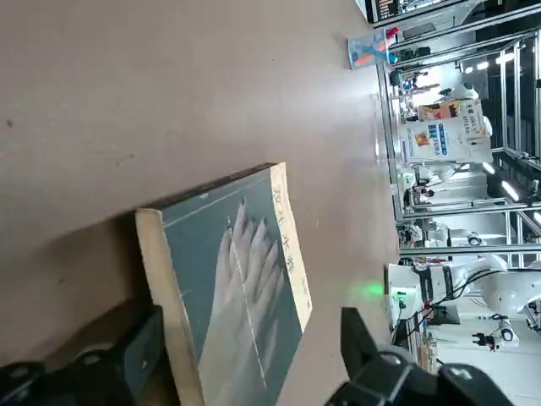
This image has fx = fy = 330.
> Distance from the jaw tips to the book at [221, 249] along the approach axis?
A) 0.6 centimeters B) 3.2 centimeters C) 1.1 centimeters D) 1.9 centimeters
B
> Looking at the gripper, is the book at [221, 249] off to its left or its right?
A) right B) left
B
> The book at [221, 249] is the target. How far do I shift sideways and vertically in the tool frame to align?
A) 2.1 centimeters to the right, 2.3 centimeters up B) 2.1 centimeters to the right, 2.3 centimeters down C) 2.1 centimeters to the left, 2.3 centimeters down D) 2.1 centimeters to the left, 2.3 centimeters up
D
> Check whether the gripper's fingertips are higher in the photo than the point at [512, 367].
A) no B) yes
B
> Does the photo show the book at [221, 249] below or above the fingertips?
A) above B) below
A
